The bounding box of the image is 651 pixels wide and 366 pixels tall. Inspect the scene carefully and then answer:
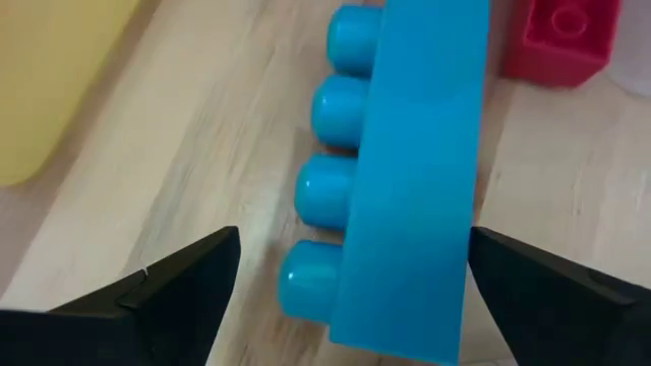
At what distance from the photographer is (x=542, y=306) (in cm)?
7.5

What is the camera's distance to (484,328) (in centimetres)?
12.2

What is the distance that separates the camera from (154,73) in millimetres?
155

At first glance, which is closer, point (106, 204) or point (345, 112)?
point (345, 112)

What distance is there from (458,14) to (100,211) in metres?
0.16

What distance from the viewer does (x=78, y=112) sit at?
0.500 ft

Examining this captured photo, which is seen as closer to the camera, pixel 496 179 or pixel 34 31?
pixel 496 179

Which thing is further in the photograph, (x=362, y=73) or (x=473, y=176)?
(x=362, y=73)

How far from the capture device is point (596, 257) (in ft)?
0.41

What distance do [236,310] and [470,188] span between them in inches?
3.82

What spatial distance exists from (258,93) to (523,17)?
0.11 meters

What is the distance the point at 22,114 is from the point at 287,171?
0.425 feet

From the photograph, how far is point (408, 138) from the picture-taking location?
106 mm

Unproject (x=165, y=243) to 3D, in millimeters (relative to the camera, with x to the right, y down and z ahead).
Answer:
(-68, 24, 136)

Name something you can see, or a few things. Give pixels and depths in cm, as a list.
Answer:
- red brick (561, 42): 12.4 cm

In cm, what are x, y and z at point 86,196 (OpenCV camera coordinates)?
(-10.5, 0.5, 14.3)

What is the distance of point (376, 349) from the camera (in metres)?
0.09

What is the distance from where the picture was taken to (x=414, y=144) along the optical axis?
0.346 feet
